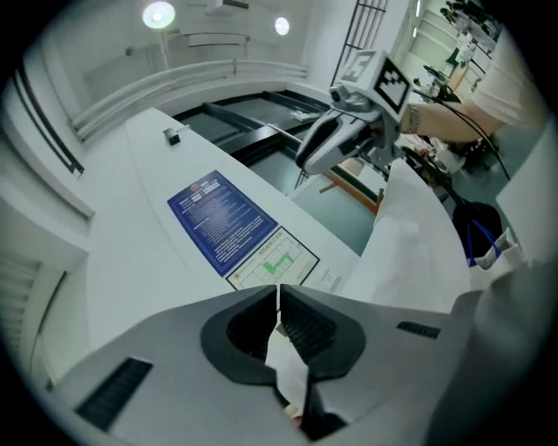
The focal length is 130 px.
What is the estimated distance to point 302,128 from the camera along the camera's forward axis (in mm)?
1686

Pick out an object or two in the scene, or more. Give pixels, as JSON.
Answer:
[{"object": "cloth", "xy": [287, 367]}]

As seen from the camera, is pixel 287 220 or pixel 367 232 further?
pixel 367 232

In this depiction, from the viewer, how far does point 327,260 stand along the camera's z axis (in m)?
0.506

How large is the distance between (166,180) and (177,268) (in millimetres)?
494

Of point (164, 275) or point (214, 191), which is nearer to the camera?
point (164, 275)

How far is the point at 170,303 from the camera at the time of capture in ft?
1.147

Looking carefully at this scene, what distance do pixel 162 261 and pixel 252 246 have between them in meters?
0.369

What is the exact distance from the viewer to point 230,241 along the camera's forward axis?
0.486 m

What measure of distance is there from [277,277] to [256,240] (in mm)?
159

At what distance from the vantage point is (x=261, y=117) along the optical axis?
6.995 ft

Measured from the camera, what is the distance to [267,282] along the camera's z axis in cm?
43.8

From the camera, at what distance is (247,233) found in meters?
0.510

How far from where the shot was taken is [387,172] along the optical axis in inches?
59.34

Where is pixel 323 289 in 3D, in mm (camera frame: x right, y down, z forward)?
(175, 261, 449)

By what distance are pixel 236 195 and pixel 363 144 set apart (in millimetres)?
537

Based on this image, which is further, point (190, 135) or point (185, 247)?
point (190, 135)

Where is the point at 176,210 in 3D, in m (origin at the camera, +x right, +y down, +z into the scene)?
(-0.451, -0.046, 0.511)
